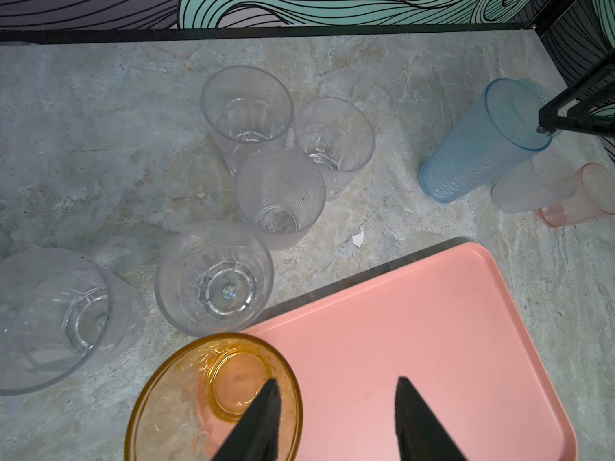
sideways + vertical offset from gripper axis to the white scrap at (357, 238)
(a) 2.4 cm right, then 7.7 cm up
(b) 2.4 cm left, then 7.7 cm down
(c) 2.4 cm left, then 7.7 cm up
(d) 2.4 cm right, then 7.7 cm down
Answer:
(d)
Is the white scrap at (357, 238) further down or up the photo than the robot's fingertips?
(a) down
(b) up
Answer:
(b)
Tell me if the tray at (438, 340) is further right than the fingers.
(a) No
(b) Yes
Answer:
(b)
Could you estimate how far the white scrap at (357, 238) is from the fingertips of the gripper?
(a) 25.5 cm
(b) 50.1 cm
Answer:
(a)
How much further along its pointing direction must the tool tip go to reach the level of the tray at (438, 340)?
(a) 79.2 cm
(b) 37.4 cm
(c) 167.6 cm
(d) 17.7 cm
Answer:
(d)
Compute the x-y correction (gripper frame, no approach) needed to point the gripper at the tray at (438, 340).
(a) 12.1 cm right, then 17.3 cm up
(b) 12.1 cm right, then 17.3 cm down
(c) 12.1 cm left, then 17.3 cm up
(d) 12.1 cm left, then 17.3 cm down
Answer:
(b)
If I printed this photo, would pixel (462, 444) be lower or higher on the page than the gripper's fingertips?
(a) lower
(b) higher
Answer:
(a)
